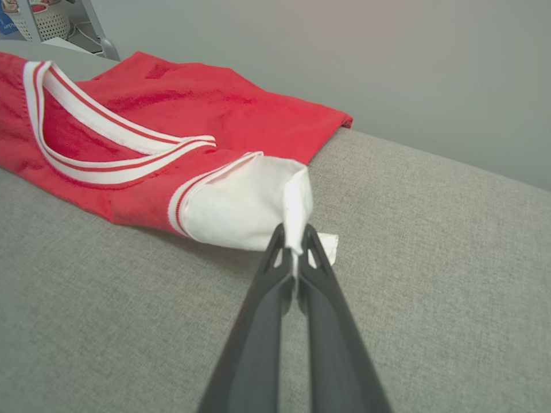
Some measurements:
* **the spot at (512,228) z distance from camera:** 24.4 cm
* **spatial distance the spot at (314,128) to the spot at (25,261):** 28.1 cm
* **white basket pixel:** (47,20)
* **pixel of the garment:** (147,132)
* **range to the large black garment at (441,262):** Not in frame
